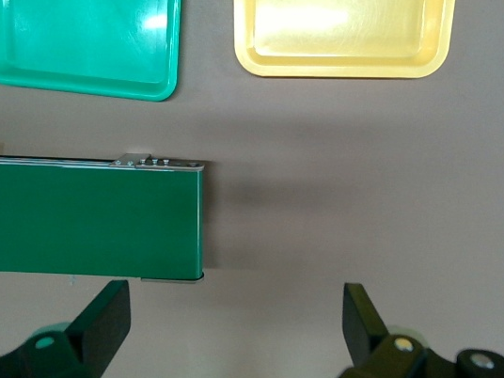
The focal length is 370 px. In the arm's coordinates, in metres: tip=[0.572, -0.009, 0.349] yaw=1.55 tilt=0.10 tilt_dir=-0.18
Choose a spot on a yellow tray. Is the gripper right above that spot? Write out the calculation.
Yellow tray: pixel (331, 3)
Spot straight below the gripper: (257, 148)
Error right in the picture ≈ 0.096 m
Error up in the picture ≈ 0.186 m
Picture right, in the arm's axes = (cos(yaw), sin(yaw)) = (cos(1.55), sin(1.55)) = (0.021, 1.000)
Picture up, in the arm's axes = (-sin(yaw), cos(yaw)) = (-1.000, 0.021)
Move = error right × picture right + error up × picture up = 0.096 × (0.021, 1.000) + 0.186 × (-1.000, 0.021) = (-0.184, 0.100) m
Target = tip + move = (0.572, -0.009) + (-0.184, 0.100) = (0.388, 0.091) m
Length of the move = √((-0.184)² + 0.100²) = 0.209 m
Lined up (within 0.02 m)? 0.209 ≥ 0.02, so no
